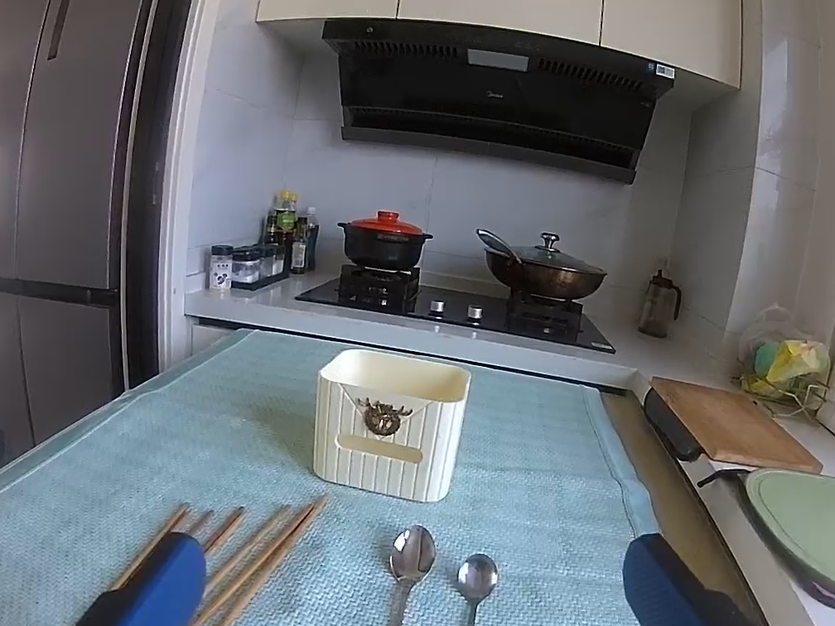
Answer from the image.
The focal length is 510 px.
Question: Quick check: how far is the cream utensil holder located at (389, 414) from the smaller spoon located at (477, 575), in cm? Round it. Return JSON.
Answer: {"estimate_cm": 19}

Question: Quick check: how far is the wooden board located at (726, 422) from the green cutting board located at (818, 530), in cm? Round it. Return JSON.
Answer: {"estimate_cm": 30}

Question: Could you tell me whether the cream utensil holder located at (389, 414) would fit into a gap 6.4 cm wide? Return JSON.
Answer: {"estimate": false}

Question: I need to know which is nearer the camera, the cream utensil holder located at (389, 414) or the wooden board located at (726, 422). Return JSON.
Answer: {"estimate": "cream utensil holder"}

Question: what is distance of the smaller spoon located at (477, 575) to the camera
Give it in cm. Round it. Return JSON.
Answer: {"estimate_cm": 43}

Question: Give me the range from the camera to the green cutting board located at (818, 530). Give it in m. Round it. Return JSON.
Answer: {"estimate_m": 0.42}

